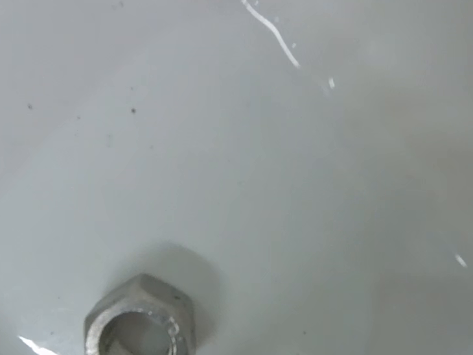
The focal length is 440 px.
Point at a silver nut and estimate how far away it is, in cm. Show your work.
Position in the image: (138, 327)
Edges: (85, 337), (194, 337)
Size in the image = 194 - 85 = 109 px
Actual size ≈ 2.5 cm
Depth = focal length * actual size / size in the image = 440 * 2.5 / 109 = 10.1 cm
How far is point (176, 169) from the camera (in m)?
0.101
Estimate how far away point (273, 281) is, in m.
0.107
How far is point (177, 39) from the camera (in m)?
0.095
